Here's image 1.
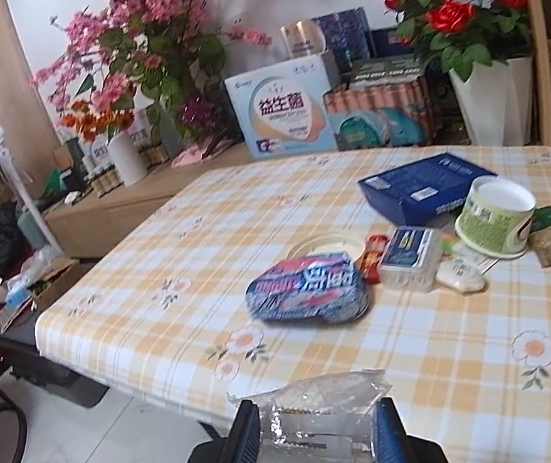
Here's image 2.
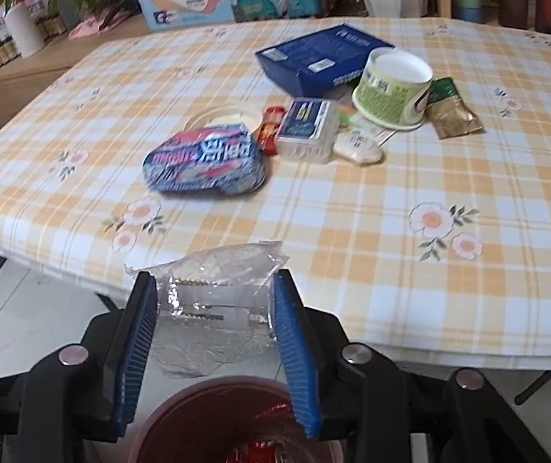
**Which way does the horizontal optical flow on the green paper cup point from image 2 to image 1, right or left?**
Right.

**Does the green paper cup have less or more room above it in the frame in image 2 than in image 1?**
Less.

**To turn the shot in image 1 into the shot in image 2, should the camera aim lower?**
Yes.

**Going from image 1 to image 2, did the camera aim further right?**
Yes.

